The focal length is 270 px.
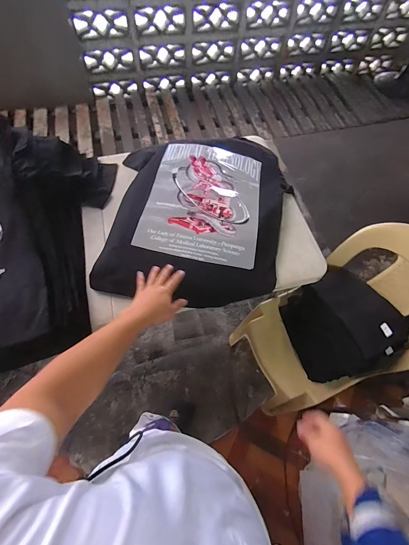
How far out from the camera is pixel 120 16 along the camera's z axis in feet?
6.779

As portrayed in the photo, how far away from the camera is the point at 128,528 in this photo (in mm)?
205

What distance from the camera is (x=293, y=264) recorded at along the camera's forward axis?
0.803m

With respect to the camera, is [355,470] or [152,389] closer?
[355,470]

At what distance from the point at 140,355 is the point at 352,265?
140.6 centimetres

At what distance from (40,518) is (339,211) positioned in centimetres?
248.7

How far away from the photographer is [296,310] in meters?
0.974

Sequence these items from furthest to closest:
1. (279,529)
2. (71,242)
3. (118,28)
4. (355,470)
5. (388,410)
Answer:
(118,28)
(279,529)
(388,410)
(71,242)
(355,470)

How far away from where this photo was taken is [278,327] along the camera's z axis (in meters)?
1.039

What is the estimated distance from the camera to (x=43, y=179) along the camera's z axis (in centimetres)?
74.6

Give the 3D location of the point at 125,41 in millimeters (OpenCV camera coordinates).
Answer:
(-643, -1877, 2223)

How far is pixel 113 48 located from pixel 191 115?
79.4cm

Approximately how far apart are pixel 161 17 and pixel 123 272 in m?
2.439

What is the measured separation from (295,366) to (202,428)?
602mm

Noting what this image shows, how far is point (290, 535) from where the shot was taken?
42.84 inches

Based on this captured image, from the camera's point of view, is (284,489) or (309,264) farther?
(284,489)

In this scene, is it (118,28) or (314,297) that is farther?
(118,28)

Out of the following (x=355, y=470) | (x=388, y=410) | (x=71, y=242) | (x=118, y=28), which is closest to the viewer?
(x=355, y=470)

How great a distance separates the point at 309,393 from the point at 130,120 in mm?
2495

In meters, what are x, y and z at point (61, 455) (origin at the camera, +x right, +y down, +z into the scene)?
(-0.630, 0.807, 1.205)

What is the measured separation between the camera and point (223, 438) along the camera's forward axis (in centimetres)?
127.1

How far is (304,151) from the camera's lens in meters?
2.272

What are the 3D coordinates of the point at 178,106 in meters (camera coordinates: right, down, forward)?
(-0.243, -1.537, 2.524)
